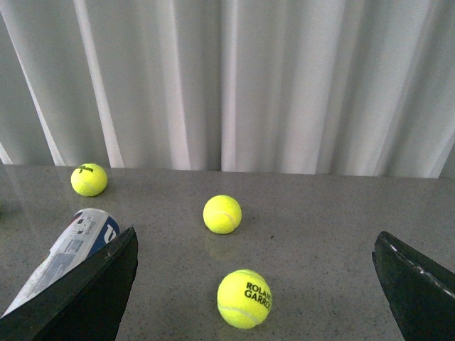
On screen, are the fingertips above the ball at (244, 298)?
Yes.
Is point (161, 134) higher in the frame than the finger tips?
Yes.
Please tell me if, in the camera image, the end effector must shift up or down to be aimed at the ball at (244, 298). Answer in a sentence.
It's down.
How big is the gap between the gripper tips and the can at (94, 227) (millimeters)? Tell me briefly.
Roughly 387 millimetres.
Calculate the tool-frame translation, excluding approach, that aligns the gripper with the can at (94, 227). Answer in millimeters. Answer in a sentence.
Move the gripper 209 millimetres to the left and 211 millimetres down.
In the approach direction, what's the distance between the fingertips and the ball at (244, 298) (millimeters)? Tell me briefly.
Roughly 138 millimetres.
